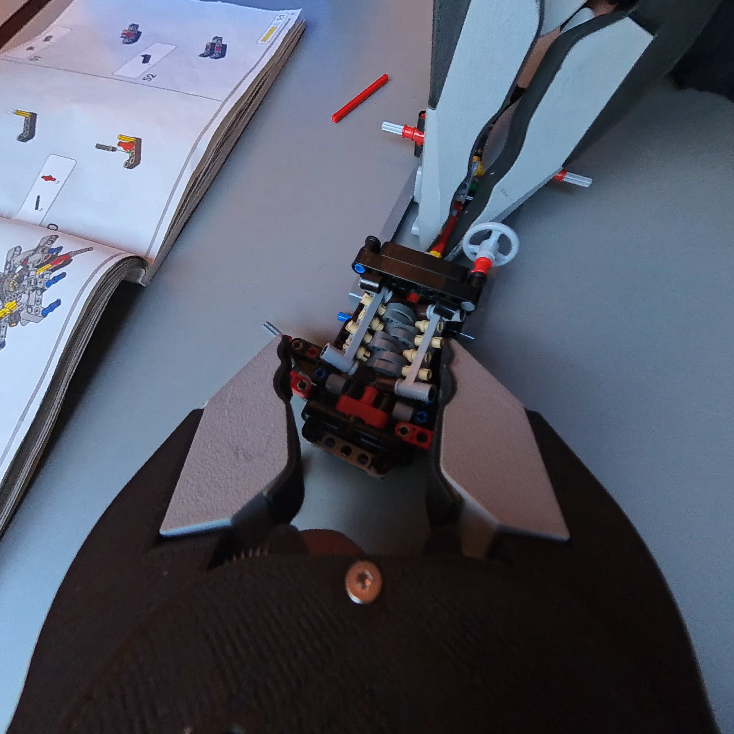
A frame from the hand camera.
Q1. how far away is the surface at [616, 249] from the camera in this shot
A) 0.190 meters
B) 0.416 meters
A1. A

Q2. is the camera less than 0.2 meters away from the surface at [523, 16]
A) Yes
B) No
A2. A

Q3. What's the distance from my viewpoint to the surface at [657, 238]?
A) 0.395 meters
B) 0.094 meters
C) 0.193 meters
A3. C

